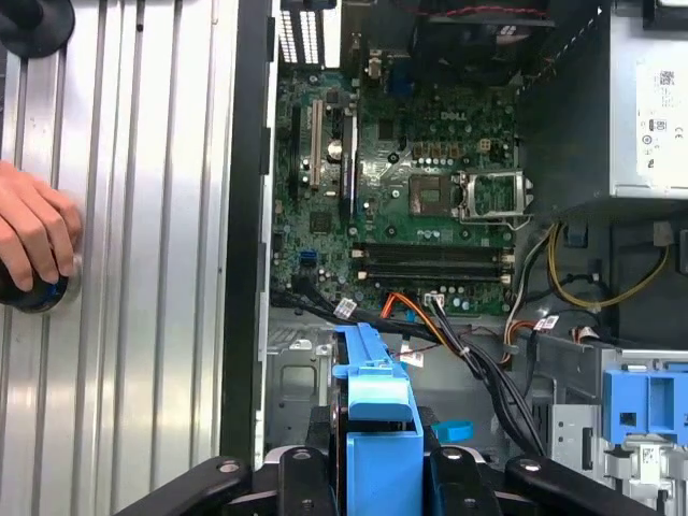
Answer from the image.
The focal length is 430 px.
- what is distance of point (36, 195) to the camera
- 41cm
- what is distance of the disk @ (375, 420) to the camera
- 12cm
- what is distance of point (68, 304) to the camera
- 44cm
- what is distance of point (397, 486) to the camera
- 12cm
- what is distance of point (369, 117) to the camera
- 43cm
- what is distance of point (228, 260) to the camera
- 27cm
